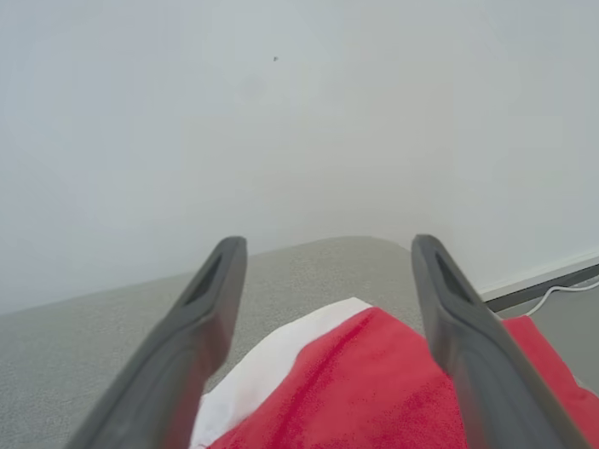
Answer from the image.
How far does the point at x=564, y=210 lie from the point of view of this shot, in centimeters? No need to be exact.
I'd say 75 centimeters.
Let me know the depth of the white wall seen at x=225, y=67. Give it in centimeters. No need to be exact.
I'd estimate 50 centimeters.
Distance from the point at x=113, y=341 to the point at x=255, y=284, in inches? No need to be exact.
approx 5 inches
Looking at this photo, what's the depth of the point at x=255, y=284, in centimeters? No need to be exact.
The point at x=255, y=284 sits about 39 centimeters away.
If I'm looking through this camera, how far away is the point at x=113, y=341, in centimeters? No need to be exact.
33 centimeters, roughly.
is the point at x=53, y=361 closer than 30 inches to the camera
Yes
